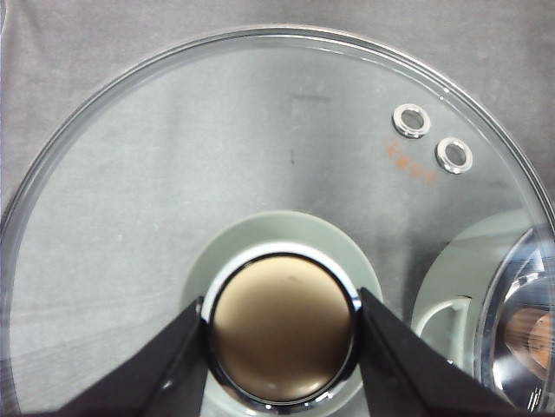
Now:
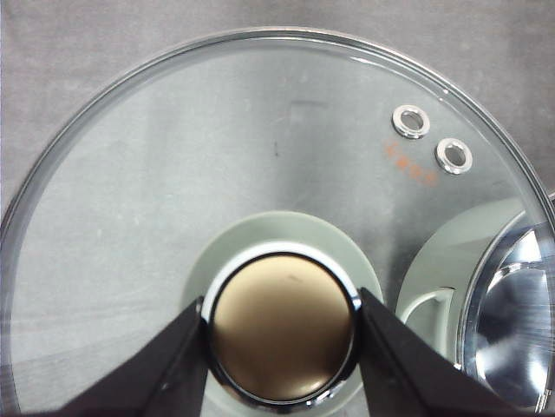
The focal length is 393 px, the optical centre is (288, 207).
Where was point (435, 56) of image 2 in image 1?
[451, 65]
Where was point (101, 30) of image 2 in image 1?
[124, 42]
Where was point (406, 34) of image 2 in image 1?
[421, 43]
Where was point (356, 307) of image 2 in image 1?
on the gripper
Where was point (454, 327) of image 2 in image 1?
[471, 337]
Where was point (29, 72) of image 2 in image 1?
[55, 82]
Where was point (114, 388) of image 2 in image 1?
on the gripper
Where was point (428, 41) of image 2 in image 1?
[444, 50]
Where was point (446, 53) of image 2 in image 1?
[461, 62]
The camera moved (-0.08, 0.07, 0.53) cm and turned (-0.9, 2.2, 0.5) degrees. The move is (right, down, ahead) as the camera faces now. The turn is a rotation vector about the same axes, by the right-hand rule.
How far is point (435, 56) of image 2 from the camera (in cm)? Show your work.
In image 1: (451, 65)
Lens distortion: small
With the camera's turn undone = (451, 65) rotated by (0.9, -2.2, -0.5) degrees = (433, 59)
Parallax in y = 59 − 56 = 3 px, too small to triangulate
Depth by eye ≈ 43.5 cm
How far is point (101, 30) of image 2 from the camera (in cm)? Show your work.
In image 1: (124, 42)
Lens distortion: small
With the camera's turn undone = (124, 42) rotated by (0.9, -2.2, -0.5) degrees = (103, 33)
Parallax in y = 33 − 30 = 3 px, too small to triangulate
Depth by eye ≈ 42.3 cm
